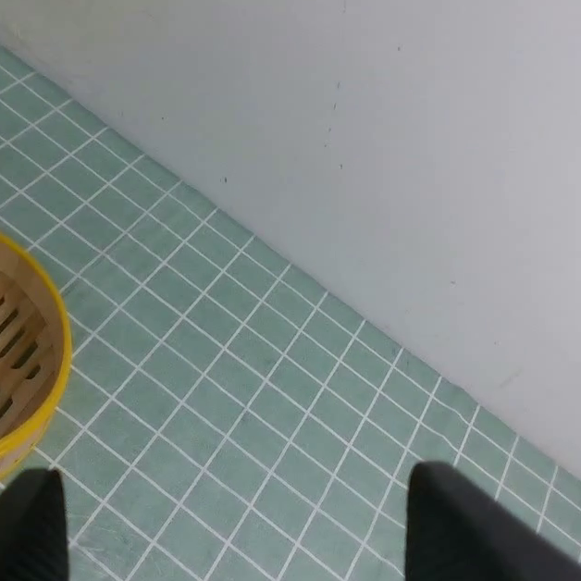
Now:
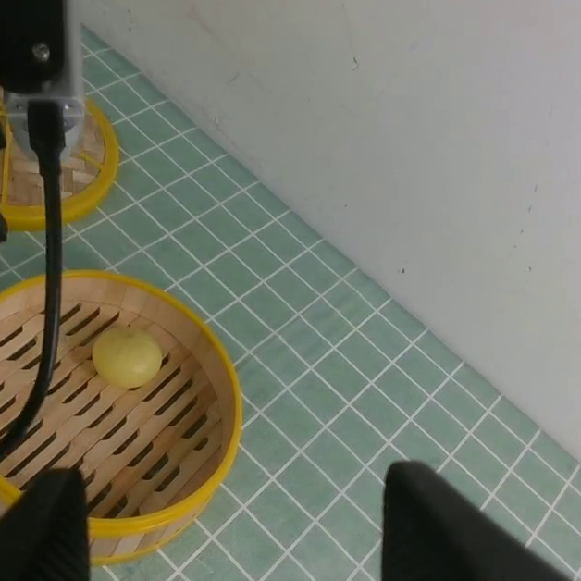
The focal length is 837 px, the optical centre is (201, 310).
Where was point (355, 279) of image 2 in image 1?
[180, 192]
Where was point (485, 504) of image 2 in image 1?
[319, 396]
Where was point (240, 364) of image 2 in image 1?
[68, 288]
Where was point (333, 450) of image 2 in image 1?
[170, 362]
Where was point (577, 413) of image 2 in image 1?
[396, 299]
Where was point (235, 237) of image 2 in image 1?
[52, 159]
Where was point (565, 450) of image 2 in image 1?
[388, 335]
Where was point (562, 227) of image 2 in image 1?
[367, 120]
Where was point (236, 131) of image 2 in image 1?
[42, 47]
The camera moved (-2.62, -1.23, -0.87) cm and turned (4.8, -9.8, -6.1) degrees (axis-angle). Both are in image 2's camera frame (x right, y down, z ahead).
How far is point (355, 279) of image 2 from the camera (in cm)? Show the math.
Match in image 1: (180, 192)
Lens distortion: small
Without the rotation = (180, 192) rotated by (-4.8, 9.8, 6.1) degrees = (332, 268)
Disparity in x = 332 - 355 = -23 px
Pixels from centre = 332 - 201 = 131 px
Depth = (focal length · move right - pixels from centre · move ahead) / disparity = (837 · (-2.62) - 131 · (-0.87)) / (-23) = (-2192.94 - (-113.97)) / (-23) = -2078.97 / (-23) = 90.4 cm
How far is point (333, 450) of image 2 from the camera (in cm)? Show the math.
Match in image 1: (170, 362)
Lens distortion: small
Without the rotation = (170, 362) rotated by (-4.8, 9.8, 6.1) degrees = (305, 438)
Disparity in x = 305 - 333 = -28 px
Pixels from centre = 305 - 201 = 104 px
Depth = (focal length · move right - pixels from centre · move ahead) / disparity = (837 · (-2.62) - 104 · (-0.87)) / (-28) = (-2192.94 - (-90.48)) / (-28) = -2102.46 / (-28) = 75.1 cm
